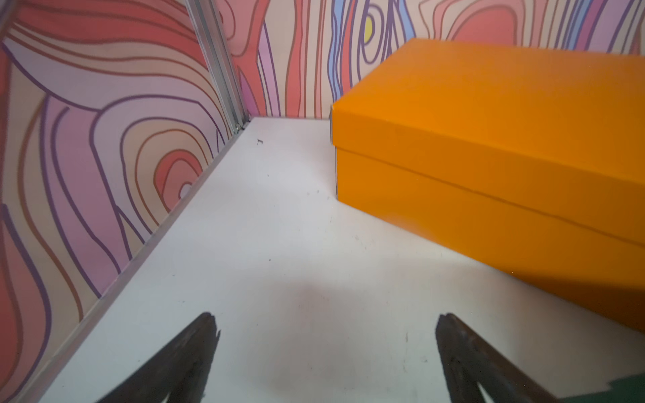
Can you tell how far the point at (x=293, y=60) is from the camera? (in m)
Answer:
Roughly 0.424 m.
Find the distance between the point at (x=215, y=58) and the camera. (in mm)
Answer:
I'd say 419 mm.
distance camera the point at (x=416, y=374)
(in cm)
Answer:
17.0 cm or so.
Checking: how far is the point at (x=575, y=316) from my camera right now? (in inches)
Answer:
That's 7.5 in.
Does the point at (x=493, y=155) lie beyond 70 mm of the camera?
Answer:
yes
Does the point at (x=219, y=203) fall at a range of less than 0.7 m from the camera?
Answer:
yes
